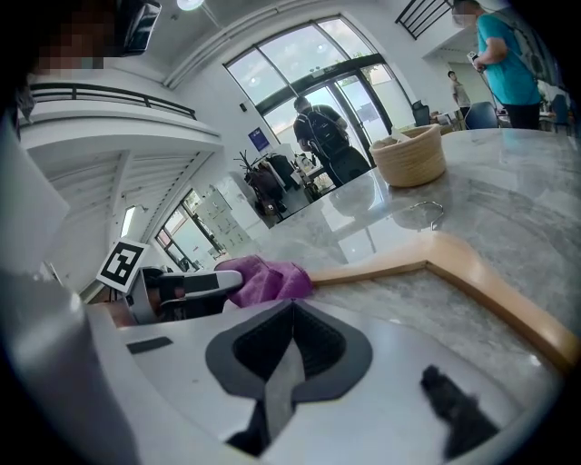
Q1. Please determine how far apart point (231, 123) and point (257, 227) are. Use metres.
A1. 2.336 m.

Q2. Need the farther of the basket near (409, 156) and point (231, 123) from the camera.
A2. Point (231, 123).

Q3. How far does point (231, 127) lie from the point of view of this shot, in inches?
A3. 93.0 in.

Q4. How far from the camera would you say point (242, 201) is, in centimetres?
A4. 258.4 cm.

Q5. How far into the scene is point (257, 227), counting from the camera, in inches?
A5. 109.1 in.

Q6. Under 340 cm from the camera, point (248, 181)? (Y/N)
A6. Y.

